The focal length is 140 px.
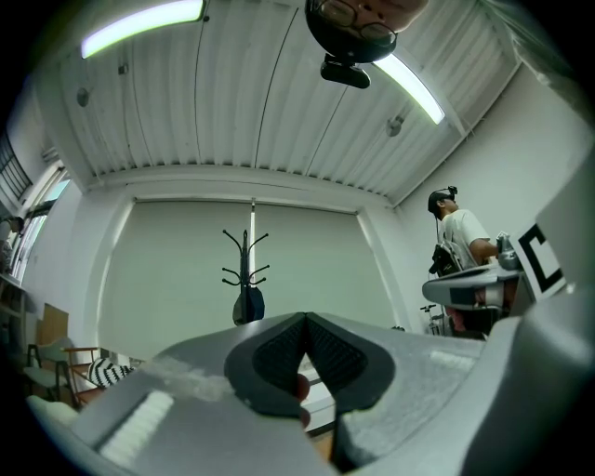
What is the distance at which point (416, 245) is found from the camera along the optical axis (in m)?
2.117

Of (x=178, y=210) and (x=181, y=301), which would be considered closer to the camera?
(x=181, y=301)

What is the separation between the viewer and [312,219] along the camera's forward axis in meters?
1.927

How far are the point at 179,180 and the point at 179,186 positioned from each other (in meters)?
0.069

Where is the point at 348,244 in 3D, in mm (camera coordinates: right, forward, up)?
(666, 1898, -61)

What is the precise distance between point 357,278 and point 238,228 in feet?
5.090

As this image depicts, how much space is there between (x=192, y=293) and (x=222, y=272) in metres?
0.333

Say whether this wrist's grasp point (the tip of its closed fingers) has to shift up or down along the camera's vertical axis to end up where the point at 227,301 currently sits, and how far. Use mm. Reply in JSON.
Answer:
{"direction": "down", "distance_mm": 490}

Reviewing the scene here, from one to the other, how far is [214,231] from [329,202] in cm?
161.3

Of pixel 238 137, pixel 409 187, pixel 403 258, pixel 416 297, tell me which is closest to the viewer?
pixel 238 137

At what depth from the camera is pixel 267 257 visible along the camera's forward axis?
1.446m

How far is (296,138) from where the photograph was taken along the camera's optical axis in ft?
4.628

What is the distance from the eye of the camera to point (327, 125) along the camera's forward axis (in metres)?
1.297

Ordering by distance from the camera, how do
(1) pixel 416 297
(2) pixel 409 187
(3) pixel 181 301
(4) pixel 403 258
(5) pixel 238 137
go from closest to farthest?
(3) pixel 181 301, (5) pixel 238 137, (1) pixel 416 297, (4) pixel 403 258, (2) pixel 409 187

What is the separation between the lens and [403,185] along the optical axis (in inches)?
86.52

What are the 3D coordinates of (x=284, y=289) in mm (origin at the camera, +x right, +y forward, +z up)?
(-160, 1329, -481)

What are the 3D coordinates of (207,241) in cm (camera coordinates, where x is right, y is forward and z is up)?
(-96.9, 131.7, -0.7)

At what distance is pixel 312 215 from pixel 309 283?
0.973 m

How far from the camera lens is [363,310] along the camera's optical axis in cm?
146.1

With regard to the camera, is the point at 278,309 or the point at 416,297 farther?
the point at 416,297

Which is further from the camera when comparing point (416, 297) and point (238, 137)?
point (416, 297)

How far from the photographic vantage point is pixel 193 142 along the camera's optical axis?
1173 mm

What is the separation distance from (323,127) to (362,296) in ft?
6.618

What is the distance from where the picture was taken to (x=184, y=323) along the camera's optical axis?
0.883 m

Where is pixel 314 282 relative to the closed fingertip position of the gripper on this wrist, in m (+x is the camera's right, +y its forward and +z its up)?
(0.146, 1.359, -0.394)

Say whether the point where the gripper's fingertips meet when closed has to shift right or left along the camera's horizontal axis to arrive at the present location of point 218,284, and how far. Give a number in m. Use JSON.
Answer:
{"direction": "left", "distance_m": 0.765}

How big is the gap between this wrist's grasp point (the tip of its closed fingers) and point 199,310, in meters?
1.358
